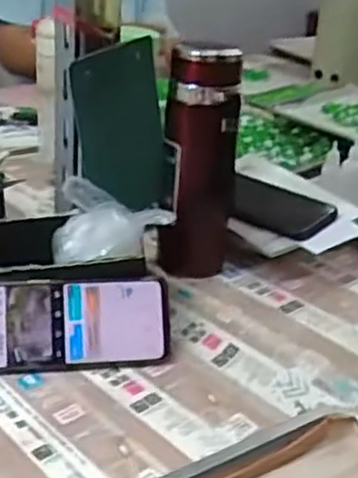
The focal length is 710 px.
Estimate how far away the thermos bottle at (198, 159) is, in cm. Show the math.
Edges: (207, 41), (190, 278)
Actual size ~ 23.8 cm
Apparent size = sqrt((207 - 190)**2 + (278 - 41)**2) = 238 px
Depth = focal length * actual size / apparent size = 710 * 23.8 / 238 = 71.0 cm
